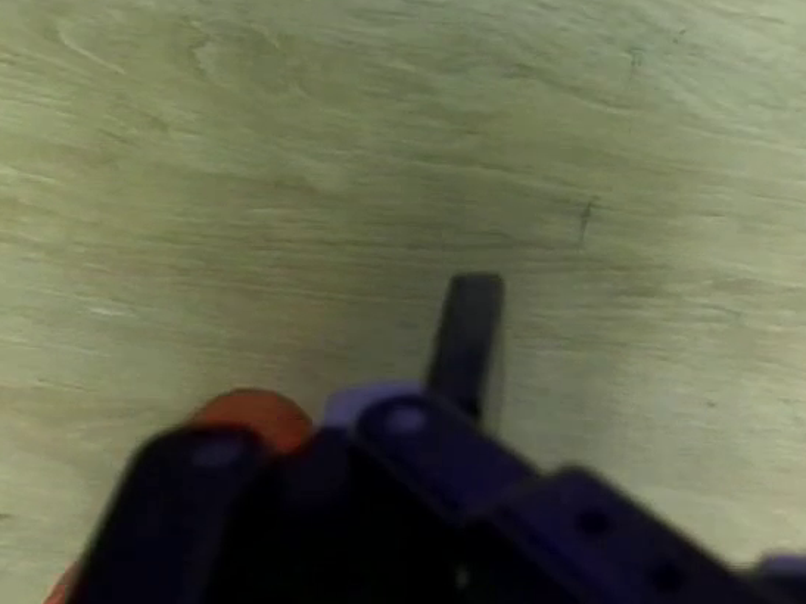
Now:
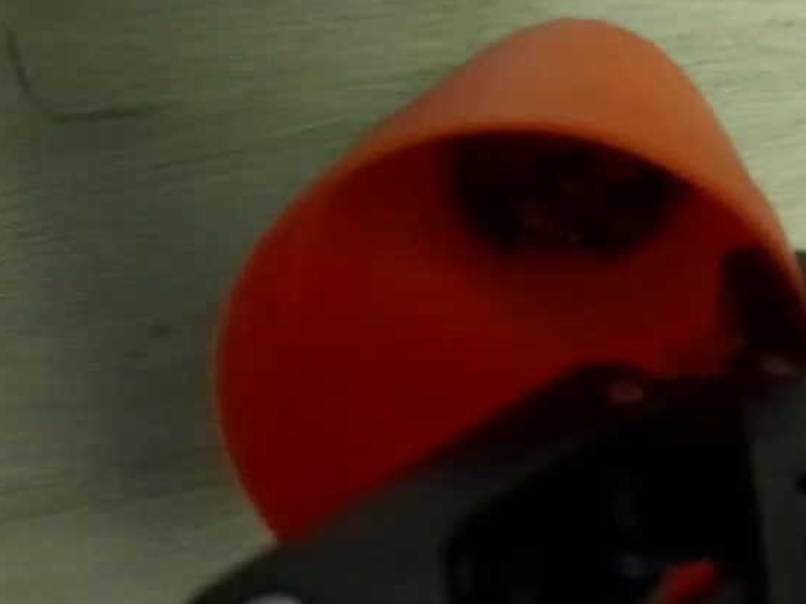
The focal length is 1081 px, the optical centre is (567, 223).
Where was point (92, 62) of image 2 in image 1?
out of view
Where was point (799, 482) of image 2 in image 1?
on the gripper
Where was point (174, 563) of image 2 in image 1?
out of view
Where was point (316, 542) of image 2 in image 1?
on the gripper
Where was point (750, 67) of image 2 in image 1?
hidden
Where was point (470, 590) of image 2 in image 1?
on the gripper
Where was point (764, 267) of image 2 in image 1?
on the gripper
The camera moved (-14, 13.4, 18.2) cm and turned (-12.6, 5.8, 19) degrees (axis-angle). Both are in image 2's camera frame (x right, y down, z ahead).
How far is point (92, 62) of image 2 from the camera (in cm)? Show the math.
Same point in image 1: out of view, so can't triangulate
Depth by eye ≈ 27.1 cm
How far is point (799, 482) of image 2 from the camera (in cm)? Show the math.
Same point in image 1: it moves with the camera, so can't triangulate
Depth by eye ≈ 9.8 cm
